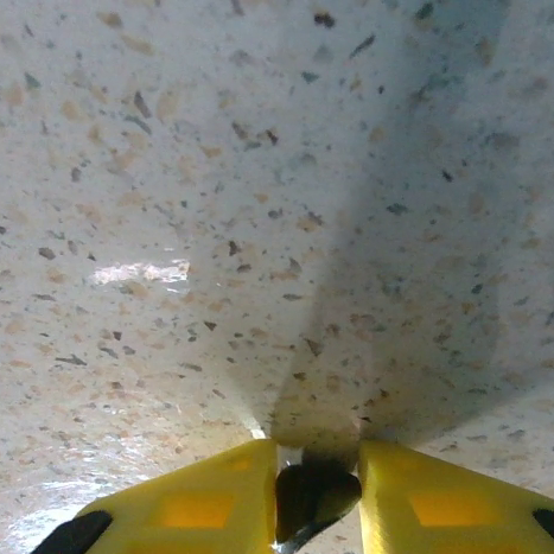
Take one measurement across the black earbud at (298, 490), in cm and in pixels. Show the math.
Actual size: about 1.4 cm
Endpoints: (283, 470), (327, 528)
Size in the image = sqrt((327 - 283)^2 + (528 - 470)^2) = 73 px
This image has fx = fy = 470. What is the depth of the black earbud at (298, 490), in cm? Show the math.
Depth = focal length * actual size / size in the image = 470 * 1.4 / 73 = 9.0 cm
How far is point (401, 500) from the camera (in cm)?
6.6
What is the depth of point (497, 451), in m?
0.087
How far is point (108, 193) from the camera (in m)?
0.064
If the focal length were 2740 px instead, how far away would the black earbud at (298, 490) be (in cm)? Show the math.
Depth = focal length * actual size / size in the image = 2740 * 1.4 / 73 = 52.5 cm
